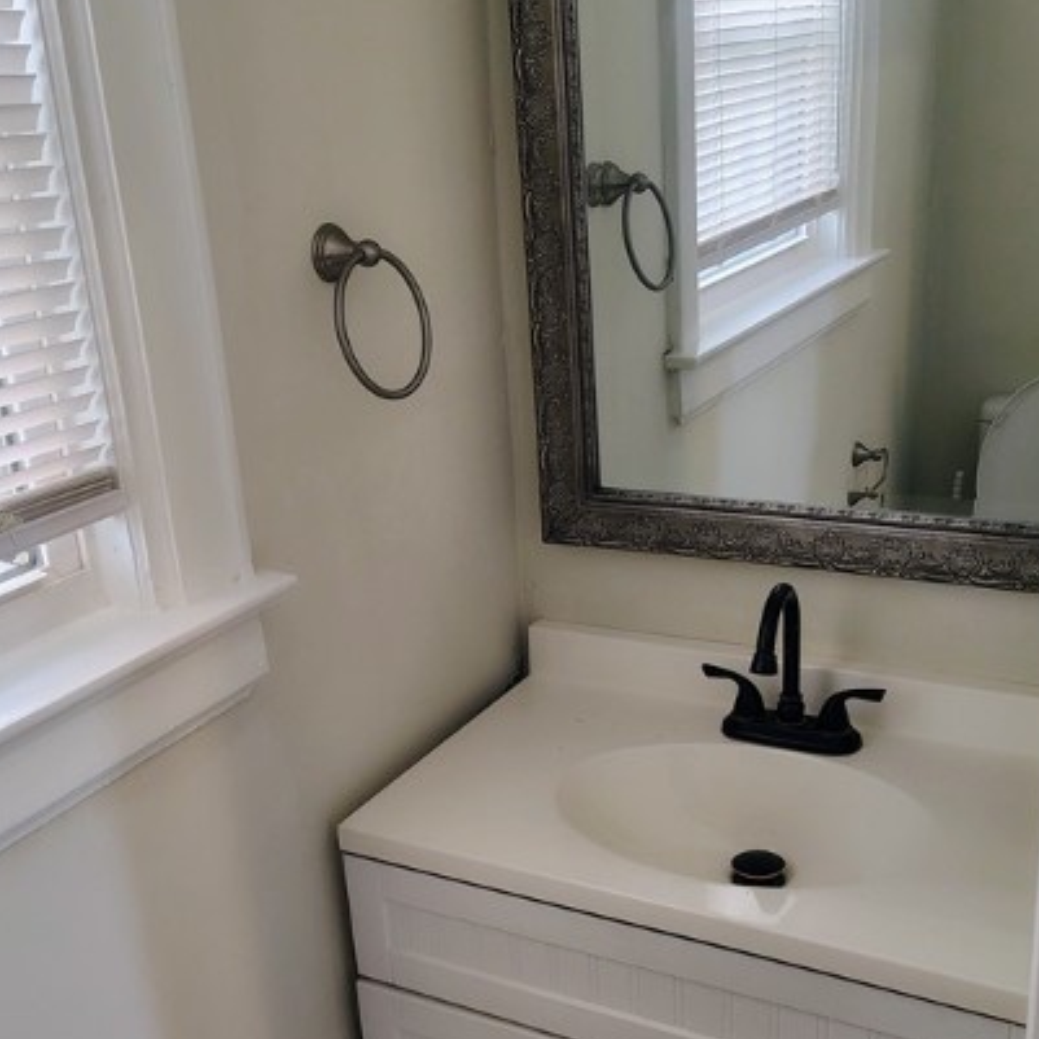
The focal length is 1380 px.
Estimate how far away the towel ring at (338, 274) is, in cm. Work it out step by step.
Opposite edges: (335, 223), (394, 403)
Actual size: about 19.4 cm
Size in pixels = sqrt((394 - 335)^2 + (403 - 223)^2) = 189 px
Distance = focal length * actual size / size in pixels = 1380 * 19.4 / 189 = 141.7 cm
